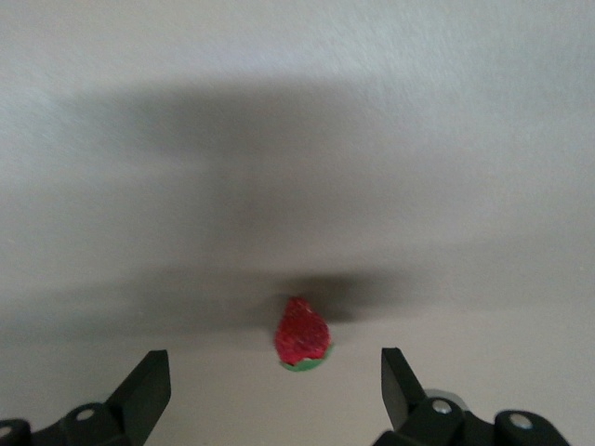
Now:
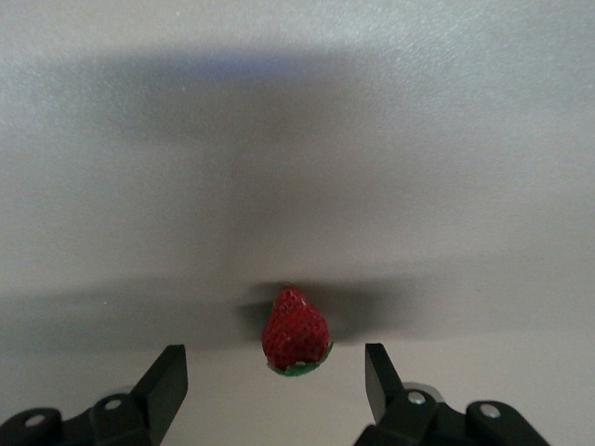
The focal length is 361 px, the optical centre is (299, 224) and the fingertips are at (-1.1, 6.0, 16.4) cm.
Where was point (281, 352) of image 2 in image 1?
[290, 351]
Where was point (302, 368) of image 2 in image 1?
[309, 363]
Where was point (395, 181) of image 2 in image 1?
[391, 183]
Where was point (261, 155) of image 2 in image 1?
[264, 167]
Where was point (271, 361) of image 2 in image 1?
[282, 358]
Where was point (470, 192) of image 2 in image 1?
[464, 190]
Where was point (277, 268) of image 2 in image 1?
[282, 263]
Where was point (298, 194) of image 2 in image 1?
[299, 199]
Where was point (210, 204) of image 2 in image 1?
[215, 211]
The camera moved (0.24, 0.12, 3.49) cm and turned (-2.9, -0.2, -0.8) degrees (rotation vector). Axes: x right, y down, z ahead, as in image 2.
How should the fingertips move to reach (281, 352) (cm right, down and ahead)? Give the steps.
Same point in image 1: (290, 351)
Lens distortion: small
Without the rotation = (290, 351) rotated by (2.9, 0.2, 0.8) degrees = (290, 331)
Disparity in y = 331 - 352 = -21 px
Pixels from centre = 331 - 224 = 107 px
Depth = (focal length * move down - pixels from centre * move ahead) / disparity = (361 * 0.12 - 107 * 3.49) / (-21) = (43.32 - 373.43) / (-21) = -330.11 / (-21) = 15.7 cm
Right of the camera = (x - centre x) * depth / focal length = (281 - 299) * 15.7 / 361 = -0.8 cm
Down from the camera = (y - centre y) * depth / focal length = (352 - 224) * 15.7 / 361 = 5.6 cm
From the fingertips = (right, down, depth) - fingertips = (-0.8, 5.6, 15.7) - (-1.1, 6.0, 16.4) = (0.3, -0.4, -0.7) cm
If I closed now, would that point be between the fingertips? yes
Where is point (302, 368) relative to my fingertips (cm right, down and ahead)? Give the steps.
Same point in image 1: (309, 363)
Lens distortion: small
Without the rotation = (309, 363) rotated by (2.9, 0.2, 0.8) degrees = (308, 343)
Disparity in y = 343 - 368 = -25 px
Pixels from centre = 343 - 224 = 119 px
Depth = (focal length * move down - pixels from centre * move ahead) / disparity = (361 * 0.12 - 119 * 3.49) / (-25) = (43.32 - 415.31) / (-25) = -371.99 / (-25) = 14.9 cm
Right of the camera = (x - centre x) * depth / focal length = (302 - 299) * 14.9 / 361 = 0.1 cm
Down from the camera = (y - centre y) * depth / focal length = (368 - 224) * 14.9 / 361 = 5.9 cm
From the fingertips = (right, down, depth) - fingertips = (0.1, 5.9, 14.9) - (-1.1, 6.0, 16.4) = (1.2, -0.1, -1.5) cm
If I closed now, would that point be between the fingertips? yes
